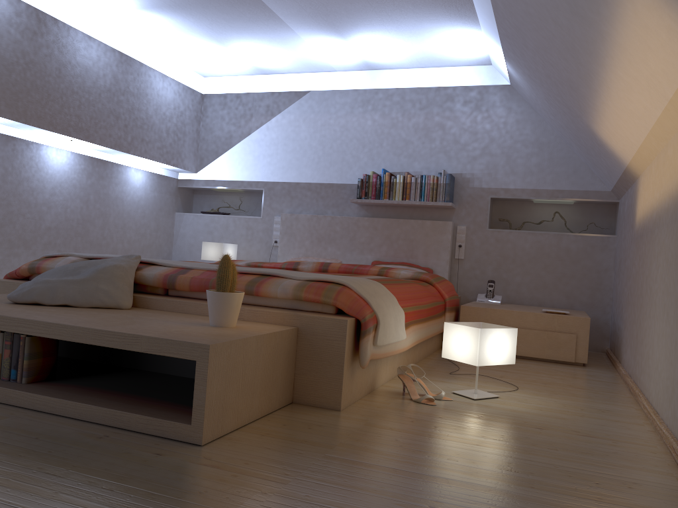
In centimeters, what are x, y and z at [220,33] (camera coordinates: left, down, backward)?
(98, -183, -486)

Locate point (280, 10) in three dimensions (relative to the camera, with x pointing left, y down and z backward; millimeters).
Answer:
(430, -1790, -4307)

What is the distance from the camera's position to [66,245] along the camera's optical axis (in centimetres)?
485

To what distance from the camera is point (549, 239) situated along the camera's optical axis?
4.90 m

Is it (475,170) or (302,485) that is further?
(475,170)

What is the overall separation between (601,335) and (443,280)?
152 centimetres

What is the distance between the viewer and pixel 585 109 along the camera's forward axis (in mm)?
3508

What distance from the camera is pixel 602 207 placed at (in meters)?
5.04

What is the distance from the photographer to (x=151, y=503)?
1.35m

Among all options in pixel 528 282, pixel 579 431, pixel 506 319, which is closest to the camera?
pixel 579 431

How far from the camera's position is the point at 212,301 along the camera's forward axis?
2.18 metres

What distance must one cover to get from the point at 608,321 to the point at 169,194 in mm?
4307

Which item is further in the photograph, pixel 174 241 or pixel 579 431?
pixel 174 241

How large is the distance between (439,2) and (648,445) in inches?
121

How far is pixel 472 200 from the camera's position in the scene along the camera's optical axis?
5133mm

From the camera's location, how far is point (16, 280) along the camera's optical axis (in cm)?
297

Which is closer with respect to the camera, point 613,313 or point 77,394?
point 77,394

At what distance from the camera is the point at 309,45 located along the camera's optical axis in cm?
497

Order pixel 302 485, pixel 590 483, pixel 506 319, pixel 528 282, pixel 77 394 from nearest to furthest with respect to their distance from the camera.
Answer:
pixel 302 485 → pixel 590 483 → pixel 77 394 → pixel 506 319 → pixel 528 282

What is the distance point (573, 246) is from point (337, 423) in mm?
3409

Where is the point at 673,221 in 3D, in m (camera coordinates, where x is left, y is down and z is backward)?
(-1.38, -0.13, -2.43)

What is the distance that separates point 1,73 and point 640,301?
4236 mm

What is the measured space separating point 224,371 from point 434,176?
3571mm
